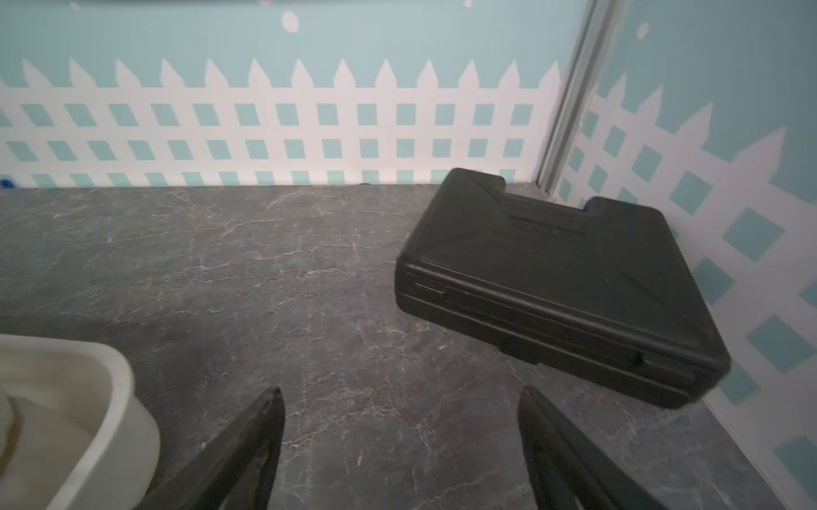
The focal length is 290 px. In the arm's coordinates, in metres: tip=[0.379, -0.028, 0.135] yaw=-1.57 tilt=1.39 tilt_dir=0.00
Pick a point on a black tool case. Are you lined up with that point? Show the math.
Black tool case: pixel (552, 283)
Spot straight below the gripper: below the image
Gap right in the image ~ 0.114 m
Gap up in the image ~ 0.114 m
Image right, in the arm's axes = (cos(yaw), sin(yaw)) = (cos(-1.57), sin(-1.57)) = (0.001, -1.000)
Image up, in the arm's axes = (-sin(yaw), cos(yaw)) = (1.000, 0.001)
Move = gap right * image right + gap up * image up = 0.114 * (0.001, -1.000) + 0.114 * (1.000, 0.001) = (0.114, -0.114) m
New position = tip + move = (0.379, -0.028) + (0.114, -0.114) = (0.493, -0.142) m
Length of the move = sqrt(0.114**2 + (-0.114)**2) = 0.161 m
Lined up (within 0.02 m)? 0.161 >= 0.02, so no
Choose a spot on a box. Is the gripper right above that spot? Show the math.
Box: pixel (124, 398)
Spot straight below the gripper: below the image
Gap right in the image ~ -0.141 m
Gap up in the image ~ 0.026 m
Image right, in the arm's axes = (cos(yaw), sin(yaw)) = (cos(-1.57), sin(-1.57)) = (0.001, -1.000)
Image up, in the arm's axes = (-sin(yaw), cos(yaw)) = (1.000, 0.001)
Move = gap right * image right + gap up * image up = -0.141 * (0.001, -1.000) + 0.026 * (1.000, 0.001) = (0.026, 0.141) m
New position = tip + move = (0.379, -0.028) + (0.026, 0.141) = (0.405, 0.113) m
Length of the move = sqrt(0.026**2 + 0.141**2) = 0.143 m
Lined up (within 0.02 m)? 0.143 >= 0.02, so no
